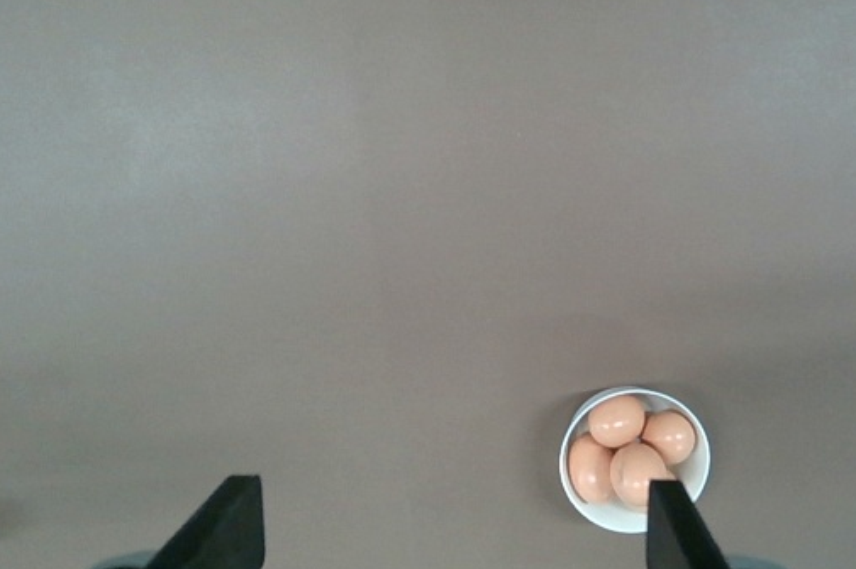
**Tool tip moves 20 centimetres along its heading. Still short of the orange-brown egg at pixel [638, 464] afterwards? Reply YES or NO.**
YES

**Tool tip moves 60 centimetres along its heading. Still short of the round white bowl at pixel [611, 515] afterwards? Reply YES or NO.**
NO

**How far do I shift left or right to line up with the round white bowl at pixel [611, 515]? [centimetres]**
right by 9.8

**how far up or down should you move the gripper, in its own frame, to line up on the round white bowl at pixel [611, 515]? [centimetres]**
down by 18.6

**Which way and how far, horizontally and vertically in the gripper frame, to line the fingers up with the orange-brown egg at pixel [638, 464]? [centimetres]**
right by 11.2 and down by 13.0

